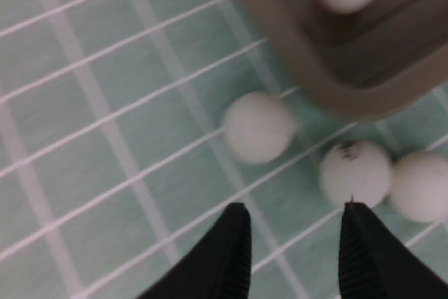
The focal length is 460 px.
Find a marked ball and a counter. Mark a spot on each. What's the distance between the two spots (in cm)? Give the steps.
Marked ball: pixel (356, 172), depth ≈ 25.8 cm
Counter: pixel (86, 84), depth ≈ 28.4 cm
Gap in the image plane ≈ 17.0 cm
Depth gap = 28.4 - 25.8 = 2.6 cm
Straight-line distance = √(gap in the image plane² + depth gap²) = √(17.0² + 2.6²) = 17.2 cm
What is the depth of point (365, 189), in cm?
25.7
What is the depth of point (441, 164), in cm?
25.9
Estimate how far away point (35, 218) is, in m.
0.254
